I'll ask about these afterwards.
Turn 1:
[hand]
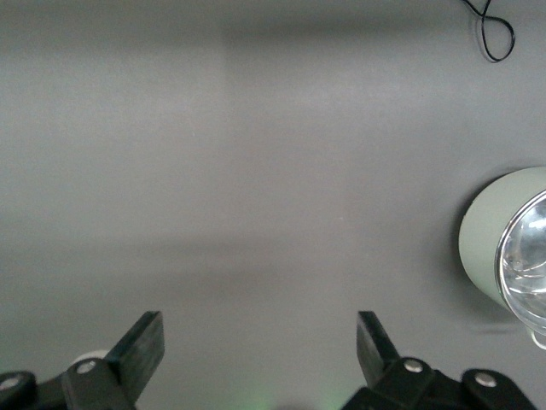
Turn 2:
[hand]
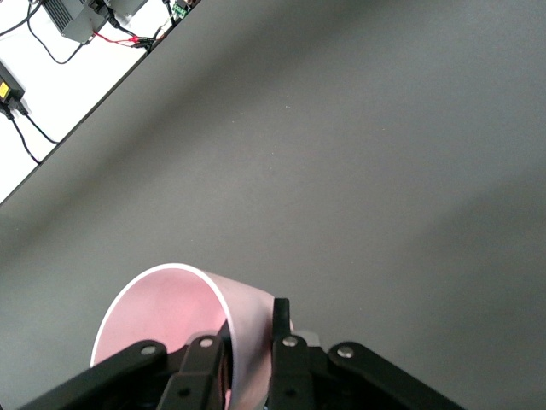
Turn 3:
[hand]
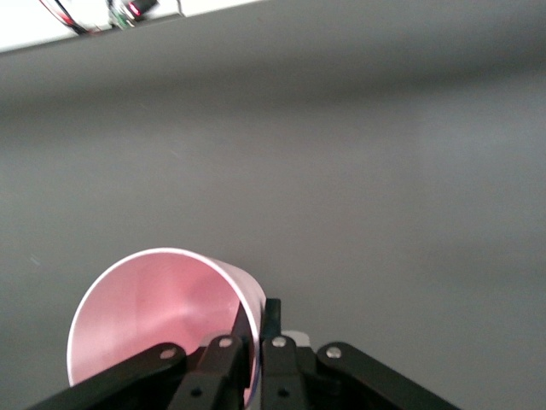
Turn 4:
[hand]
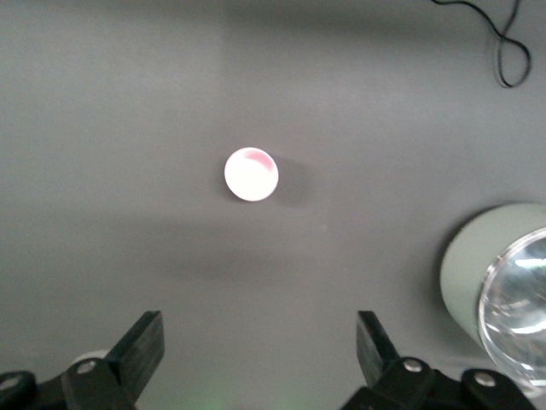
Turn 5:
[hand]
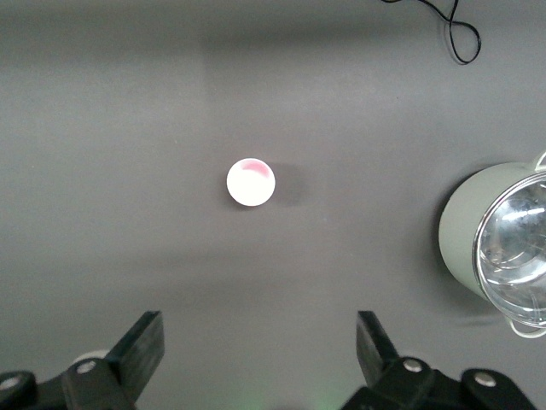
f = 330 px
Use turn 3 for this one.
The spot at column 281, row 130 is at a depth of 0.598 m.
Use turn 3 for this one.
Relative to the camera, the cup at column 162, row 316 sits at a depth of 0.201 m.
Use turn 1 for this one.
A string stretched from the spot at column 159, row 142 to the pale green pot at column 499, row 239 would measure 0.579 m.
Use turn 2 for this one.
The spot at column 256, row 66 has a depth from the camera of 0.558 m.
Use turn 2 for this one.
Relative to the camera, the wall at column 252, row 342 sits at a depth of 0.140 m.
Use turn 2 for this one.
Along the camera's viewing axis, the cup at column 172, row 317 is 0.202 m out.
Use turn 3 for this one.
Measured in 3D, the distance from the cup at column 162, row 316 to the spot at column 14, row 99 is 0.709 m.
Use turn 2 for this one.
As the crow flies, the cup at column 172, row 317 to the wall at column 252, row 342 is 0.082 m.
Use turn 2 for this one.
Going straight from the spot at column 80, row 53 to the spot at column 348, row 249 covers 0.650 m.
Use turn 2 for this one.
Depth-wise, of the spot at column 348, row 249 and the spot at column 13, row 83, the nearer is the spot at column 348, row 249.
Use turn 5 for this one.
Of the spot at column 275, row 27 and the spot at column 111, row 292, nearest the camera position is the spot at column 275, row 27.
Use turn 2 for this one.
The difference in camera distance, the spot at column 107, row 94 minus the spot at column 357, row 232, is 0.110 m.
